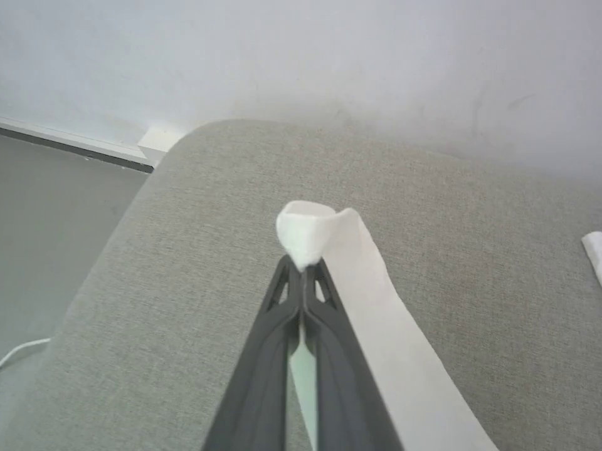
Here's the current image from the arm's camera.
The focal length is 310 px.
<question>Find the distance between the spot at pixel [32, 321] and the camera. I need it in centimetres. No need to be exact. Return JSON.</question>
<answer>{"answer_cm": 57}</answer>
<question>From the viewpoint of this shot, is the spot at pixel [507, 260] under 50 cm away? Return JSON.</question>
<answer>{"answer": true}</answer>
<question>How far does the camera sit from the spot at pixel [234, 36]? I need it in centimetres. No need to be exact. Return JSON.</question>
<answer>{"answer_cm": 38}</answer>
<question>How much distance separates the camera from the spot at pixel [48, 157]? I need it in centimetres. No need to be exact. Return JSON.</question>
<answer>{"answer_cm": 76}</answer>
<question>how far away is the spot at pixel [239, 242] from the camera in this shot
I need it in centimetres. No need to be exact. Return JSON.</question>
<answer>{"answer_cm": 27}</answer>
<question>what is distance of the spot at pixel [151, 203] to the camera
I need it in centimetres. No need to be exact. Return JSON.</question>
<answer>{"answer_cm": 30}</answer>
